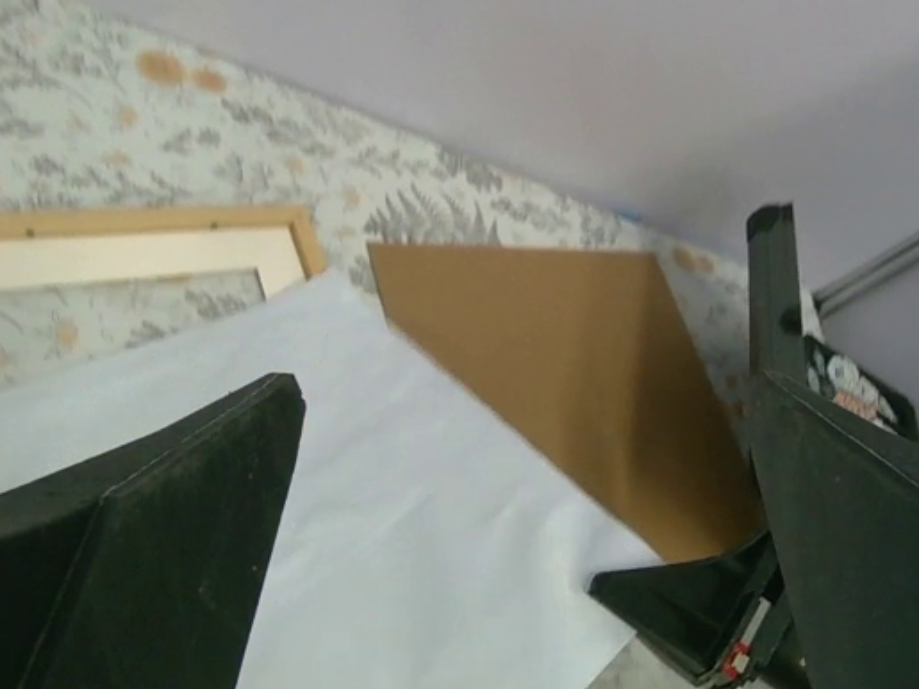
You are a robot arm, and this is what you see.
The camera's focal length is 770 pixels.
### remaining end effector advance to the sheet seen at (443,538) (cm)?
10.5 cm

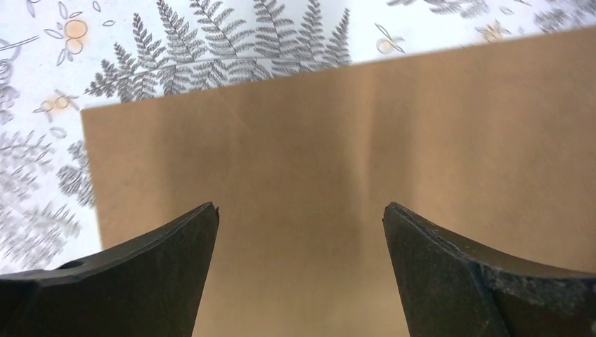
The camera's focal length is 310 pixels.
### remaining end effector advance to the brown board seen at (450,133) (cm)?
4.8 cm

